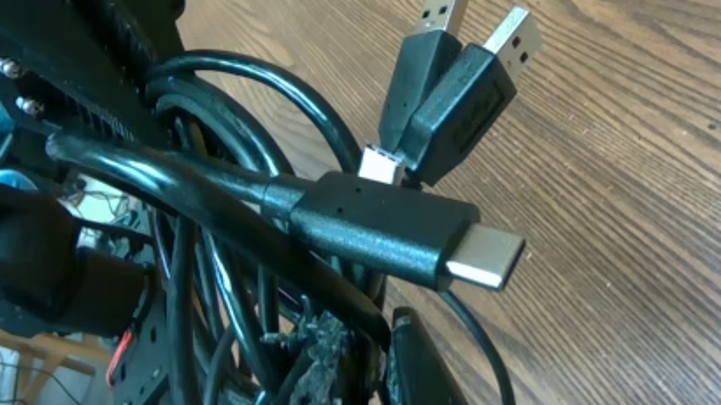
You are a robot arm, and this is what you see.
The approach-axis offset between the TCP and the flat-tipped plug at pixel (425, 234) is 0.008 meters.
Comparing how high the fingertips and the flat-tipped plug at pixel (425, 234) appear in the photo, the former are lower.
